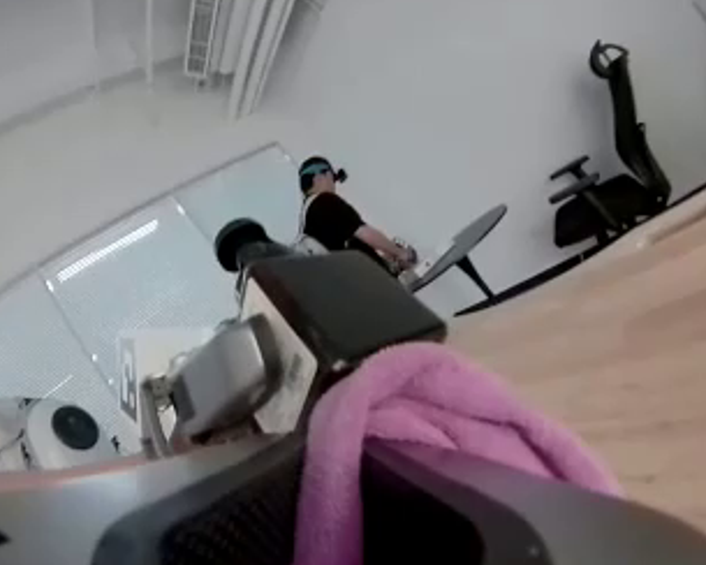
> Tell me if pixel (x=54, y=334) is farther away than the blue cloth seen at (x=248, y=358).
I don't see a blue cloth.
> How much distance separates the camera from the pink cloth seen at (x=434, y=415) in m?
~0.09 meters
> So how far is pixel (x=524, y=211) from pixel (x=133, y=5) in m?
~3.12 meters
